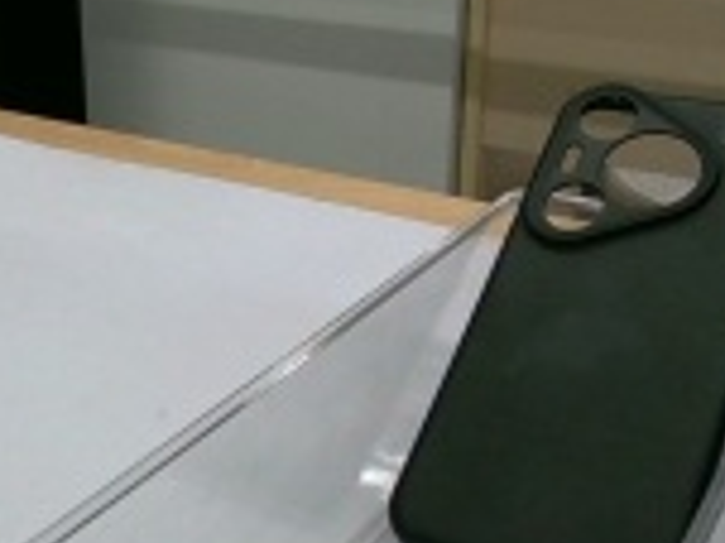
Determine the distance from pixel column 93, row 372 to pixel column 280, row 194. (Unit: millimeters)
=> about 201 millimeters
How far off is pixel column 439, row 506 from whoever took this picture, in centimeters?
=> about 28.0 centimeters
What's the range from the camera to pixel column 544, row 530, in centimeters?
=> about 26.9 centimeters
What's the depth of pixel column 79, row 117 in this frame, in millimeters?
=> about 1690 millimeters
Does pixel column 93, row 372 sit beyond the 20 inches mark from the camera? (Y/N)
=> N
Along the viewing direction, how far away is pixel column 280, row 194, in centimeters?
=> about 55.5 centimeters
